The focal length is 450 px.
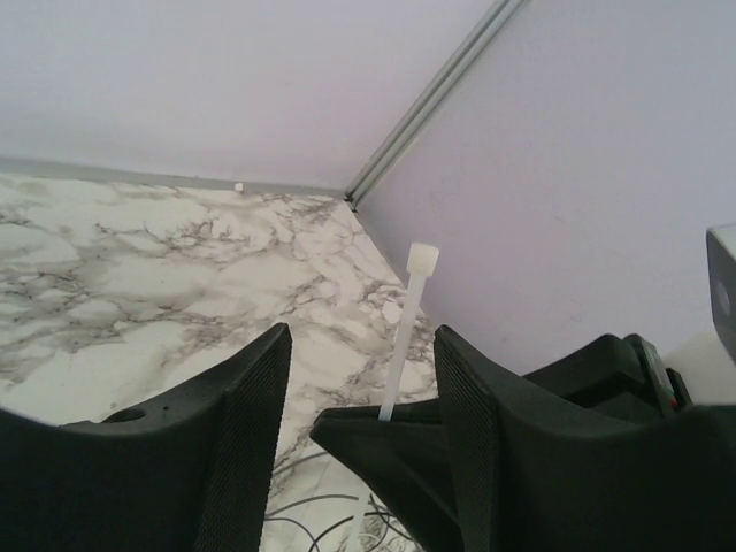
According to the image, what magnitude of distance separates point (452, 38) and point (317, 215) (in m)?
0.38

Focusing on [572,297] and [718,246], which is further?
[572,297]

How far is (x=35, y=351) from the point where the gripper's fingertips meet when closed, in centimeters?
36.0

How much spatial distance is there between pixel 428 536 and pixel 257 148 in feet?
2.12

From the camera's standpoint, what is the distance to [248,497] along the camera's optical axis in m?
0.10

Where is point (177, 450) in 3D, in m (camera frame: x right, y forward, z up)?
(-0.027, 0.064, -0.025)

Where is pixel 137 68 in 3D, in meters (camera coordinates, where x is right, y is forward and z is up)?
(-0.260, 0.503, 0.236)

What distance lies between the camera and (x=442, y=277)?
0.85 meters

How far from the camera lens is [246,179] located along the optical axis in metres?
0.75

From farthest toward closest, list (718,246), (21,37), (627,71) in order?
1. (627,71)
2. (21,37)
3. (718,246)

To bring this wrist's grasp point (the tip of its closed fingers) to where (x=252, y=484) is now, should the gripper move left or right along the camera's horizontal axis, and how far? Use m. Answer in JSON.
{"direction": "left", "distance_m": 0.020}

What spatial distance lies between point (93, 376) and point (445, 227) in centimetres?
61.8

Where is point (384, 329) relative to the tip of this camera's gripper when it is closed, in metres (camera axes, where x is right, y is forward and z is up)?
(0.032, 0.543, -0.062)

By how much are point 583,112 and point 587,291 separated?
0.899 feet

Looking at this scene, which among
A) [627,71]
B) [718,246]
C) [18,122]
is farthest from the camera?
[627,71]

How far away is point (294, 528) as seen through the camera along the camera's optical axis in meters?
0.41

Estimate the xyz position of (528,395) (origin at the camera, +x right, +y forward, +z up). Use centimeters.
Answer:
(3.2, 8.8, -2.3)

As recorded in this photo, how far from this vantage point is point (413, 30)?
0.69 metres

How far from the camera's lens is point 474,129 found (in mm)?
789

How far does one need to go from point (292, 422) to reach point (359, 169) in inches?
22.50

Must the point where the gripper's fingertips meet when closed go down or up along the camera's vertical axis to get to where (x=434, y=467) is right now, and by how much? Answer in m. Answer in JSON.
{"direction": "down", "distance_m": 0.052}

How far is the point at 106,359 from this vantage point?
1.342 feet

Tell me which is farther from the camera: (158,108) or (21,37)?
(158,108)

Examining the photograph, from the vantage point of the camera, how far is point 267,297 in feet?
1.92

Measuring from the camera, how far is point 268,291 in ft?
1.95

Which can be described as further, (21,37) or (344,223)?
(344,223)

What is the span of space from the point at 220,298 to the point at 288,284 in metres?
0.11
